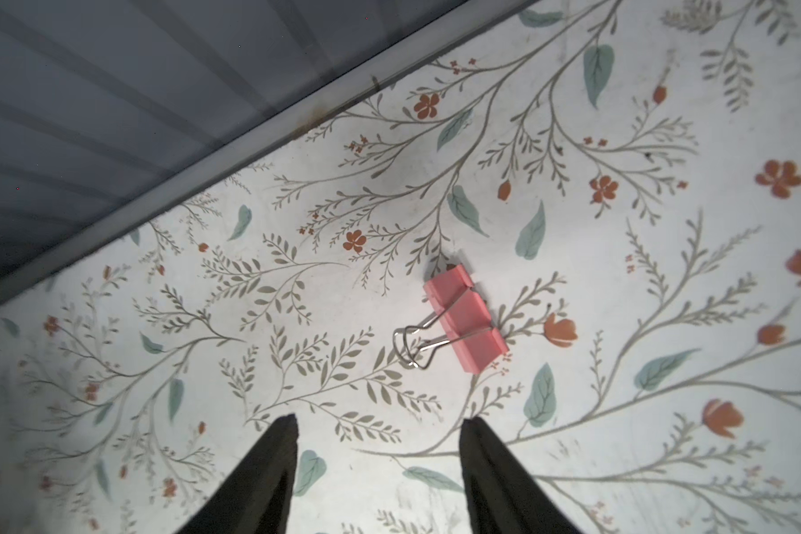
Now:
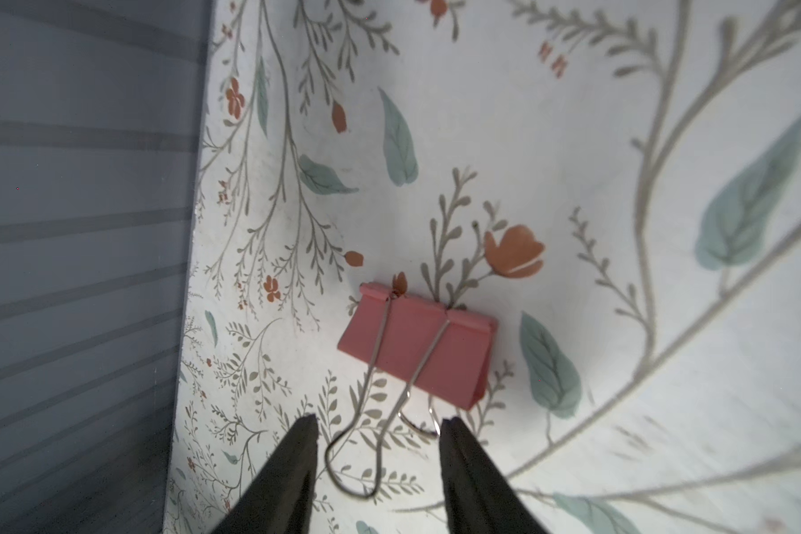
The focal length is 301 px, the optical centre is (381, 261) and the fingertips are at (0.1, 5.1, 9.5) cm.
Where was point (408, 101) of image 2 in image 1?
[552, 221]
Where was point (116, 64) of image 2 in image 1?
out of view
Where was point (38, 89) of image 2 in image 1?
out of view
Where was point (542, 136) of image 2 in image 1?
[606, 290]
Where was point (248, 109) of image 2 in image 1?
[435, 122]
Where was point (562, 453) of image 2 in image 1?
[521, 445]
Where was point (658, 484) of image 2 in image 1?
[562, 475]
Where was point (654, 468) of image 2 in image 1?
[565, 466]
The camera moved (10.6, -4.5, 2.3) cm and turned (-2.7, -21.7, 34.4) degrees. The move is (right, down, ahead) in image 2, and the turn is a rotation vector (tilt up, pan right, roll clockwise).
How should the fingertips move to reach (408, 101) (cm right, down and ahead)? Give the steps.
In image 1: (552, 221)
Lens distortion: small
Corrected for the turn = (552, 221) rotated by (2.7, 21.7, -34.4) degrees = (664, 27)
Shift in x = 664 − 408 = 256 px
Pixels from centre = 664 − 381 = 283 px
Depth = (focal length × move right − pixels from centre × move ahead) / shift = (301 × 10.6 − 283 × 2.3) / 256 = (3190.6 − 650.9) / 256 = 2539.7 / 256 = 9.9 cm
Right of the camera ≈ 0.9 cm
Down from the camera ≈ -4.9 cm
From the fingertips = (right, down, depth) − fingertips = (0.9, -4.9, 9.9) − (0.1, 5.1, 9.5) = (0.8, -10.0, 0.4) cm
Between the fingers? no
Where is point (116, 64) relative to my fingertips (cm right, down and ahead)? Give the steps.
In image 1: out of view, so can't triangulate
Depth ≈ 16.2 cm
Right of the camera ≈ -14.3 cm
Down from the camera ≈ -9.9 cm
From the fingertips = (right, down, depth) − fingertips = (-14.3, -9.9, 16.2) − (0.1, 5.1, 9.5) = (-14.4, -15.0, 6.7) cm
Between the fingers? no
